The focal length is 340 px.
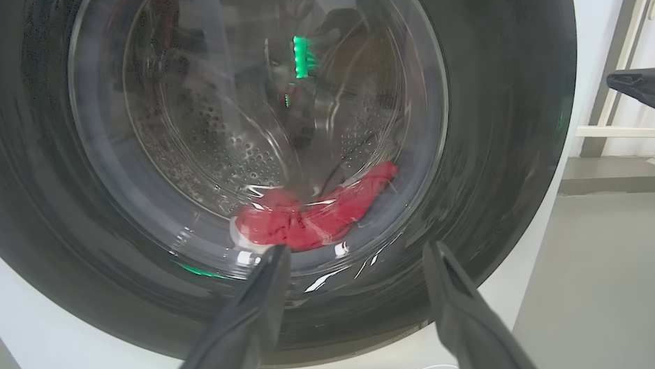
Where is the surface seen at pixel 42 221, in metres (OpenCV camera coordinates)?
(-0.235, 0.031, 0.299)

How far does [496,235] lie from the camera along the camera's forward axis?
31.3cm

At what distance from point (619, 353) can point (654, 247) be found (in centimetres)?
55.3

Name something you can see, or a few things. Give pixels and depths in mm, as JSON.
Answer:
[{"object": "steel drum", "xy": [214, 152], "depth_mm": 395}]

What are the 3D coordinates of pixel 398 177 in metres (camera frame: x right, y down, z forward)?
(0.080, -0.008, 0.382)

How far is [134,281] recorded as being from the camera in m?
0.33

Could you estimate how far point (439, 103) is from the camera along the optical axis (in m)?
0.31

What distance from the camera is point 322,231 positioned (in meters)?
0.39

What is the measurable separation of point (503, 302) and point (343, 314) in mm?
224

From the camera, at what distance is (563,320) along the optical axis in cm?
68.7

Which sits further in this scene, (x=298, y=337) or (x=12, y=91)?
(x=298, y=337)

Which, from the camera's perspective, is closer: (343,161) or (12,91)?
(12,91)

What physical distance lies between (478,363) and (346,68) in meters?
0.32

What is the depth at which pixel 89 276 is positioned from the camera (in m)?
0.32

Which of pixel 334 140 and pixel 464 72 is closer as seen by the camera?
pixel 464 72

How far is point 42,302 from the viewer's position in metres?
0.35

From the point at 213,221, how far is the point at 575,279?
0.91 m

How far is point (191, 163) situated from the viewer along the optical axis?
0.39 metres
